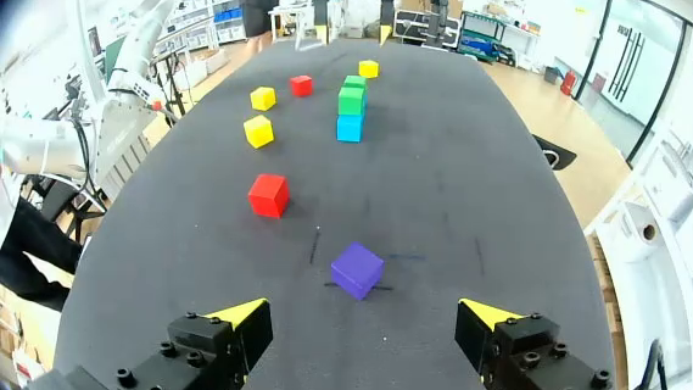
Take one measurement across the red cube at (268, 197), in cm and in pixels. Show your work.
Physical size ~ 4.2 cm
Edge pixels: (268, 174), (268, 216)
Size in pixels = 216 - 174 = 42 px
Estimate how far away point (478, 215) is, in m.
0.265
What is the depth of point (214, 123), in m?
0.366
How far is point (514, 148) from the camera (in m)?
0.356
